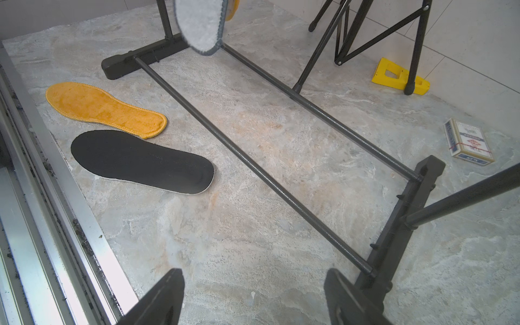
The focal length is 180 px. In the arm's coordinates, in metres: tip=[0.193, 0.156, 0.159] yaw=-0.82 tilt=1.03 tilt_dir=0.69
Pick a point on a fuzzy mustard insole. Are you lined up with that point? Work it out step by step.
Fuzzy mustard insole: at (82, 102)
Where the gripper would land if lowered straight down: (241, 287)
Error right in the image: about -0.309 m
Error up in the image: about 0.276 m
Image right, in the arm's axes = (cos(yaw), sin(yaw)) = (cos(-0.82), sin(-0.82)) = (0.682, -0.731)
Image up, in the arm's axes = (-sin(yaw), cos(yaw)) = (0.731, 0.682)
Move = error right * image right + error up * image up = -0.309 * (0.682, -0.731) + 0.276 * (0.731, 0.682) = (-0.009, 0.414) m
Goal = tip + move = (0.193, 0.156) + (-0.009, 0.414) = (0.184, 0.570) m
Distance to move = sqrt((-0.009)^2 + 0.414^2) = 0.414 m
Lined up (within 0.02 m)? 0.414 >= 0.02, so no
